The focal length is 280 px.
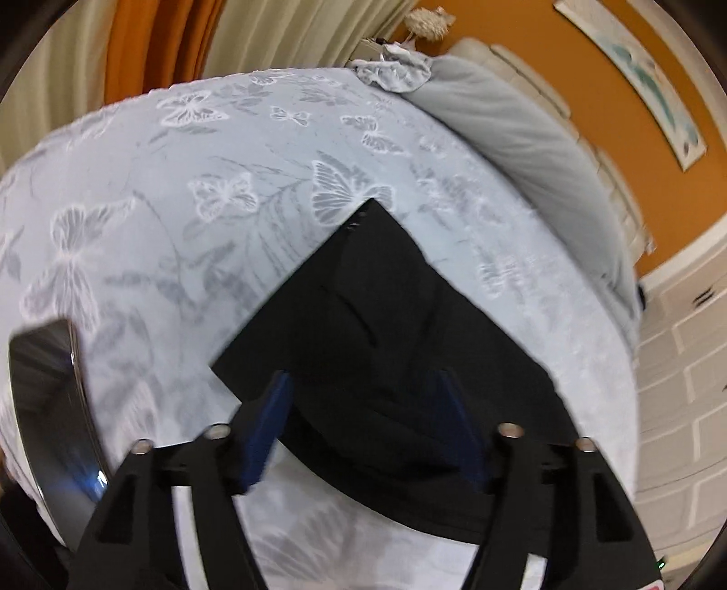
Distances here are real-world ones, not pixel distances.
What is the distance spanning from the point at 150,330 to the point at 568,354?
2.062 ft

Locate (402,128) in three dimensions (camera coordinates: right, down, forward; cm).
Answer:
(8.0, -37.2, 50.4)

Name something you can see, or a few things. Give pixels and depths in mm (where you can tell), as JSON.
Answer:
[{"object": "butterfly-print bedspread", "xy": [181, 191], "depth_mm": 205}, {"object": "black pants", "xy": [376, 327]}, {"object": "red tag", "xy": [652, 585]}]

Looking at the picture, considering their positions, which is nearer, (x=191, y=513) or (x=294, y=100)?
(x=191, y=513)

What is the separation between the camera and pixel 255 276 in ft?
0.69

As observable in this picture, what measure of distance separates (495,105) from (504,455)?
0.86 metres

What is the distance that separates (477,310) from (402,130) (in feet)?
1.37

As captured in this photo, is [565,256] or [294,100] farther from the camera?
[565,256]

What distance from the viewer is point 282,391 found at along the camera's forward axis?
4.14 inches

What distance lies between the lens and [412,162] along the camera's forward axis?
1.435 ft

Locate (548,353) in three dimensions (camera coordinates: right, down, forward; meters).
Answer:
(0.310, 0.081, 0.399)

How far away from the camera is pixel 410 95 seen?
613mm

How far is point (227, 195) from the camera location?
228 mm

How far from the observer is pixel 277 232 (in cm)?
24.0

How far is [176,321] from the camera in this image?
0.545 feet

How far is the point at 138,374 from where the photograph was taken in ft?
0.45

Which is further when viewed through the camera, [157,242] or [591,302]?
[591,302]

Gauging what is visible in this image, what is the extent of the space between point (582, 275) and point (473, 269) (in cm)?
73.8
